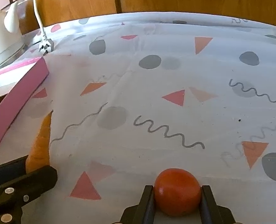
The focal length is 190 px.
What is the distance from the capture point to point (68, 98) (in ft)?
0.741

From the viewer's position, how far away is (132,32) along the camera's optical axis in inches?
13.71

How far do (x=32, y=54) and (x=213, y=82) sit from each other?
41.1 centimetres

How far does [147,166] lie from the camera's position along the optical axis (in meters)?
0.140

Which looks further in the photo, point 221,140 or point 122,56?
point 122,56

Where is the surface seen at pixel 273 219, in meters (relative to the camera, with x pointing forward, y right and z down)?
(0.088, 0.086, 0.069)

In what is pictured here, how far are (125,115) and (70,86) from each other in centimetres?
10.3

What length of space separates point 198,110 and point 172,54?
0.116m

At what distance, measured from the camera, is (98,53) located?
0.301 meters

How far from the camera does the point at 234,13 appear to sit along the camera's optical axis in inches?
13.22

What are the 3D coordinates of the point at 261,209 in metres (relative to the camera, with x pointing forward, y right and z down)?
(0.096, 0.080, 0.064)

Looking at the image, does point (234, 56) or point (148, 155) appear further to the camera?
point (234, 56)

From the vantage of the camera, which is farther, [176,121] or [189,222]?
[176,121]

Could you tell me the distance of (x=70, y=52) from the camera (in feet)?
1.034

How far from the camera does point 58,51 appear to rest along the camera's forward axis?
1.081 ft

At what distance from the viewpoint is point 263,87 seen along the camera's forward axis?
0.192 metres

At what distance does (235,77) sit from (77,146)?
190 millimetres

